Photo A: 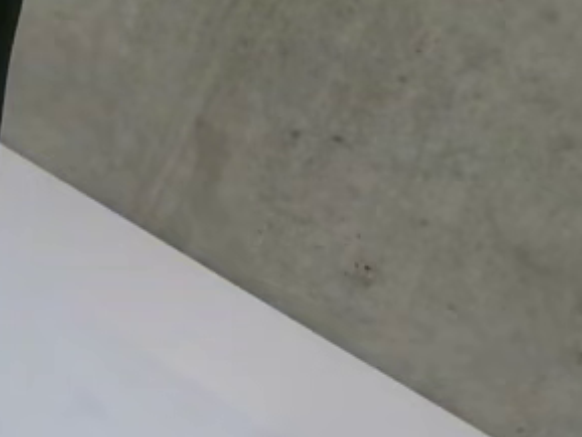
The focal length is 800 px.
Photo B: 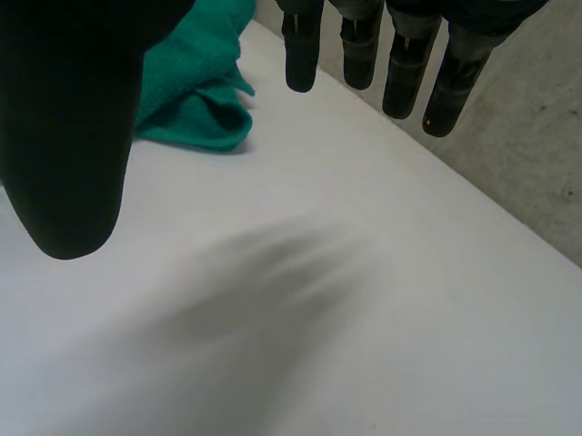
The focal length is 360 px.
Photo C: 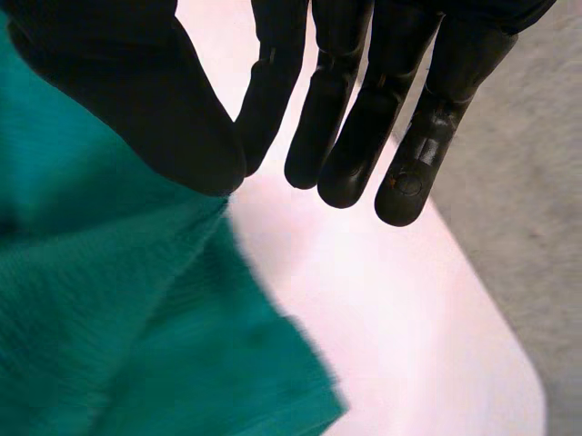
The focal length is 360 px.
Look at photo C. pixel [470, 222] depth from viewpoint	62.5 centimetres.
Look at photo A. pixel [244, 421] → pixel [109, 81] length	35.8 centimetres.
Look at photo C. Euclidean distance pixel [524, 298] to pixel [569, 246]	11.4 centimetres.
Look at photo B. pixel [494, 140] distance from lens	59.3 centimetres.
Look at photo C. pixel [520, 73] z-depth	53.0 centimetres.
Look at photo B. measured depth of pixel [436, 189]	52.8 centimetres.
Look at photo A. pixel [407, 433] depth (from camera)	65.6 centimetres.
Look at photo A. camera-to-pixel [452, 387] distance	71.9 centimetres.
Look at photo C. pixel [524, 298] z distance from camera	60.7 centimetres.
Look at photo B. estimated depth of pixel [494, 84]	57.8 centimetres.
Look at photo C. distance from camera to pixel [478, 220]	61.7 centimetres.
